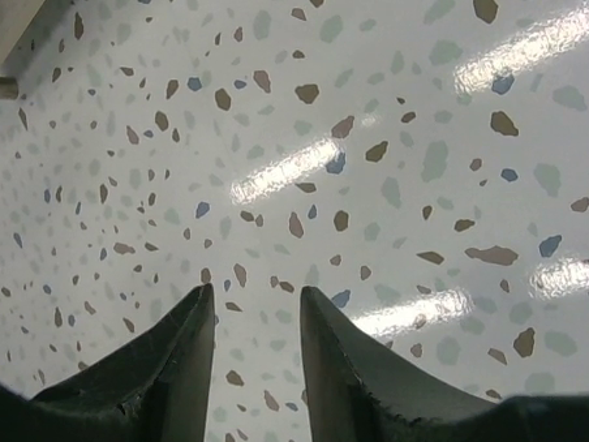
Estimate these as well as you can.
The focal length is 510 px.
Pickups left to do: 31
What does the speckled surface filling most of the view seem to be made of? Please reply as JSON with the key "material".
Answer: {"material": "terrazzo or a terrazzo-look material"}
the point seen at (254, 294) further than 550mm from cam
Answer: no
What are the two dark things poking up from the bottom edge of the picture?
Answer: Gripper fingers
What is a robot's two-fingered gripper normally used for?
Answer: It is used for grasping and holding objects so they can be picked up or moved.
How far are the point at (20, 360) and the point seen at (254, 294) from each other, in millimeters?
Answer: around 406mm
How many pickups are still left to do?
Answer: There are 31 pickups left to do.
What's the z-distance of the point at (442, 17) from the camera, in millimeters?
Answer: around 329mm
